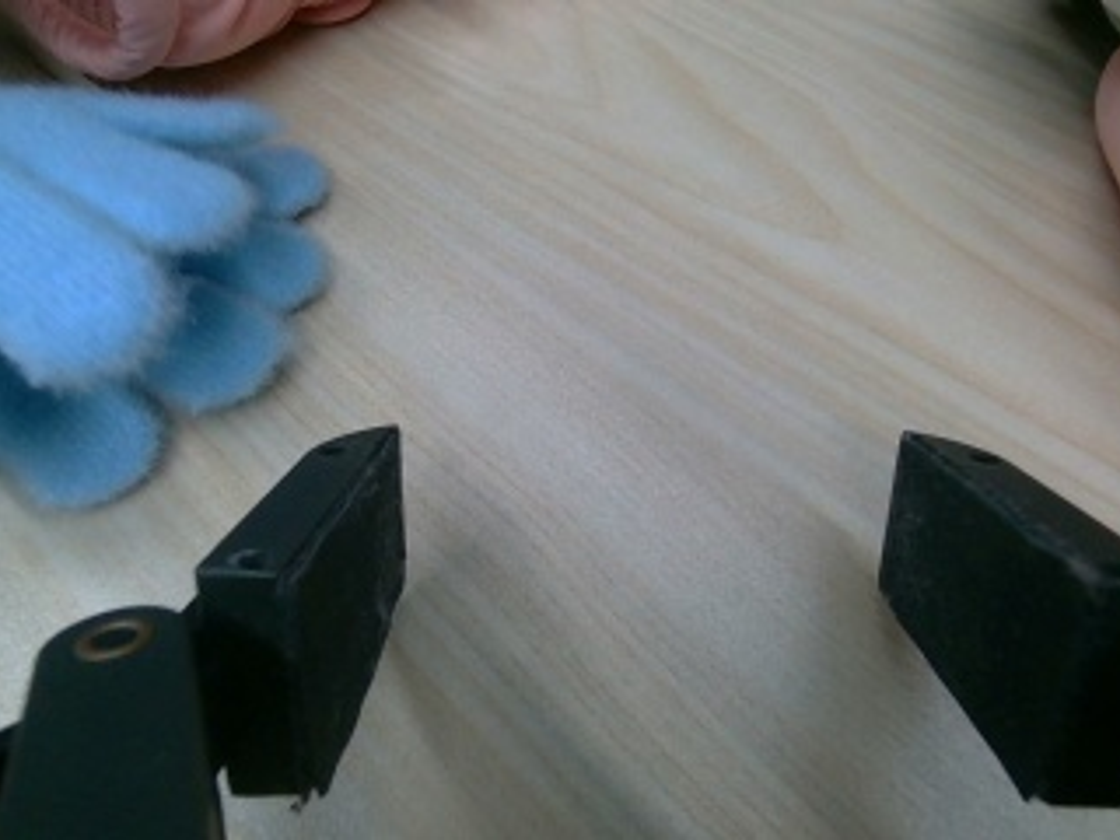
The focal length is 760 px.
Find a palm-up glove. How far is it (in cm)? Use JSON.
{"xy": [71, 257], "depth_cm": 9.7}
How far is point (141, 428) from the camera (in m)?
0.114
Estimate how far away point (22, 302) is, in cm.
9.5
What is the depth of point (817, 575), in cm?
10.9
